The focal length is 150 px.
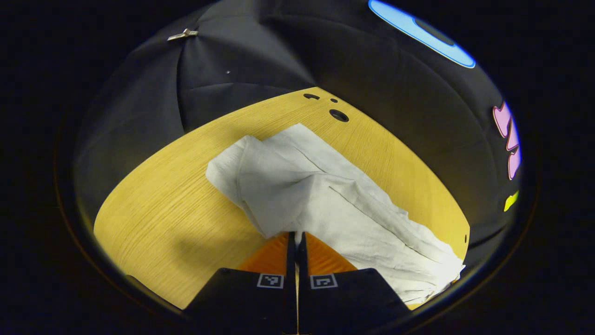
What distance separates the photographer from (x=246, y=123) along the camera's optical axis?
0.741ft

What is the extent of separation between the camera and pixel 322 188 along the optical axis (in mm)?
176

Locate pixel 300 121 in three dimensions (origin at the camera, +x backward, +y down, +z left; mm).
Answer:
(-272, -104, -6)

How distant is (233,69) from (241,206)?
1.597 ft

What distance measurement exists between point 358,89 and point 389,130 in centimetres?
17.9

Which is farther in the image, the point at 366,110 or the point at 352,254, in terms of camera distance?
the point at 366,110

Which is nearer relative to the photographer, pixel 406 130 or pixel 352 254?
pixel 352 254

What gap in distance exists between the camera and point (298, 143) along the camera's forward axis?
223 mm

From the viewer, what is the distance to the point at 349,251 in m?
0.137

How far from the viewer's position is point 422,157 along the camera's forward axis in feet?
1.220

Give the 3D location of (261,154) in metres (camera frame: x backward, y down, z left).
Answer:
(-0.174, -0.020, 0.044)

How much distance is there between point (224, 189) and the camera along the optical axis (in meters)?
0.140

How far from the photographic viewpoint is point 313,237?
123 millimetres

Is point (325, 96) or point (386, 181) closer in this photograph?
point (386, 181)

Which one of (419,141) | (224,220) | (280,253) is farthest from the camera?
(419,141)

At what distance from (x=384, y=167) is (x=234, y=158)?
0.903 ft

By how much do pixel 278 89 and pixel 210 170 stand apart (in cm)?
43.2

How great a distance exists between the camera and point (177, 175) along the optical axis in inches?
5.40

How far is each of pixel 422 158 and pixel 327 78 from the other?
1.439ft

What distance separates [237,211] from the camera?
0.136 m

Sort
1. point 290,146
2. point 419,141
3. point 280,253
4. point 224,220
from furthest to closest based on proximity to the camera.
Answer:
1. point 419,141
2. point 290,146
3. point 224,220
4. point 280,253

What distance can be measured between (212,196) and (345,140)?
25.4cm

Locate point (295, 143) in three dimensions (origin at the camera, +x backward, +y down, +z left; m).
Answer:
(-0.221, -0.046, 0.003)
